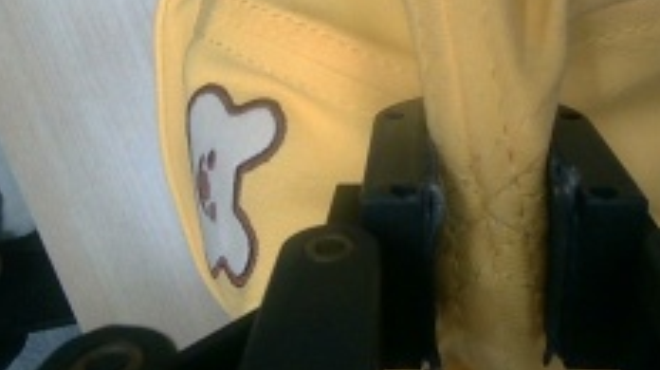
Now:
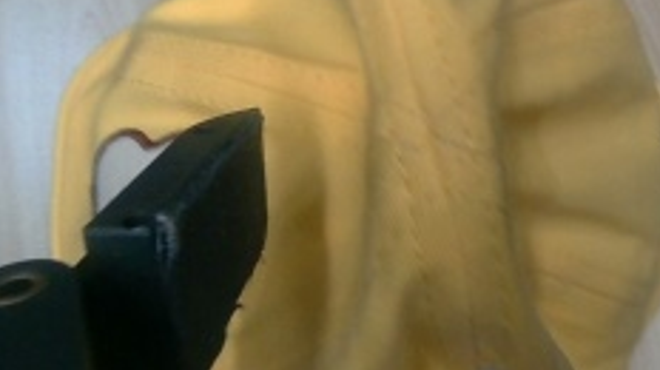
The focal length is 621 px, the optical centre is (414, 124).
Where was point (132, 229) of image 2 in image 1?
on the gripper
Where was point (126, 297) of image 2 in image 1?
on the gripper
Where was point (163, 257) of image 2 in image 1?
on the gripper
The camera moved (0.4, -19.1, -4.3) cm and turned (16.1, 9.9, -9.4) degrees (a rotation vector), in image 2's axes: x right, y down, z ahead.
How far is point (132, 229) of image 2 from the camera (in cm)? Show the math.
In image 1: it moves with the camera, so can't triangulate
Depth by eye ≈ 6.5 cm
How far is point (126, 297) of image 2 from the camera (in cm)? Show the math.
In image 1: it moves with the camera, so can't triangulate
Depth by eye ≈ 6.6 cm
